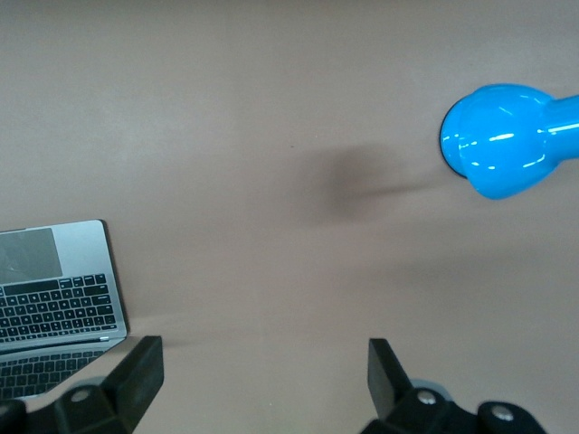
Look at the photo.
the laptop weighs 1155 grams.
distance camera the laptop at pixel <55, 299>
23.4in

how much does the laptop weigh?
1155 grams

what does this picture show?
a robot gripper's black fingers reach over a plain pale surface with part of a laptop on the left and a shiny blue object on the right.

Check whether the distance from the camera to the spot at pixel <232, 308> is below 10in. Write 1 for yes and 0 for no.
0

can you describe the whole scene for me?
it's a view onto a mostly bare, beige-grey surface with a soft dark shadow near the middle. part of a silver laptop with black keys sits at the left edge, and a glossy, rounded blue object comes in from the right. two black gripper fingers with metal screws poke up from the bottom.

